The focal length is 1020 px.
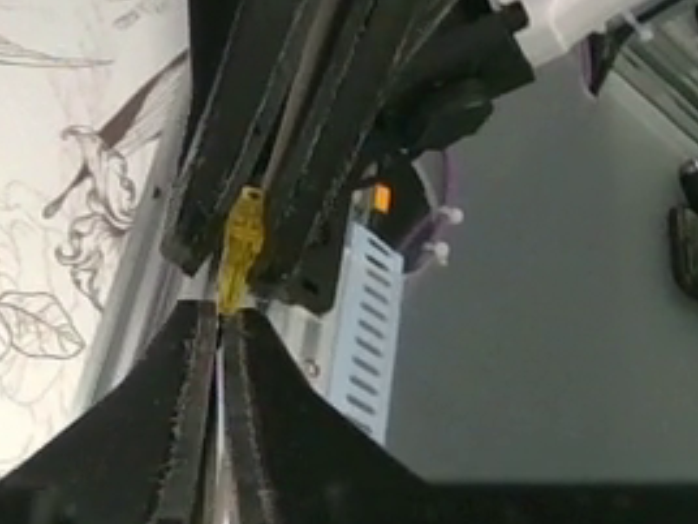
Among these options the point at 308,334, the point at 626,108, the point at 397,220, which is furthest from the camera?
the point at 626,108

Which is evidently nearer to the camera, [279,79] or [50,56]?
[279,79]

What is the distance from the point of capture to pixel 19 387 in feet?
1.271

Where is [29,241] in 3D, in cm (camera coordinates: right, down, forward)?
(-13.4, -0.9, 41.5)

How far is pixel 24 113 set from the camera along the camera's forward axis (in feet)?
1.433

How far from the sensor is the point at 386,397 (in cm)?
52.7

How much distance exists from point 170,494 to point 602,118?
30.37 inches

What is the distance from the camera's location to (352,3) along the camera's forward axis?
128 mm

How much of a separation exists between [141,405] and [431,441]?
452mm

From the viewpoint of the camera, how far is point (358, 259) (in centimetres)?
54.8

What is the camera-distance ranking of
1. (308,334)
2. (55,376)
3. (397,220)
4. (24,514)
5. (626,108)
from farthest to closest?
(626,108), (397,220), (308,334), (55,376), (24,514)

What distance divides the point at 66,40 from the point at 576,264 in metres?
0.385

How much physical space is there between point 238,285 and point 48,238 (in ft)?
1.000

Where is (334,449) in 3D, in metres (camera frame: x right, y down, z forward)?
(-0.001, 0.016, 0.091)

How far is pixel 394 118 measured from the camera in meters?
0.474

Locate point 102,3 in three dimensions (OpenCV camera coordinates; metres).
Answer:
(-0.123, -0.129, 0.495)

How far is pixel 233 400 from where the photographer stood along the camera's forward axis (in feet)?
0.339

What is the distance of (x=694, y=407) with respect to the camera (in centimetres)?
73.9

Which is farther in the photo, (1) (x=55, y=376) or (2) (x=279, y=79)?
(1) (x=55, y=376)

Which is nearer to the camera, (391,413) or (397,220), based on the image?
(391,413)

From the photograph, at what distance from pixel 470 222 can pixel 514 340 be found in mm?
75

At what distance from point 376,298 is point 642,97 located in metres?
0.430

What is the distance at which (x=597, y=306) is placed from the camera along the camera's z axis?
0.704 metres
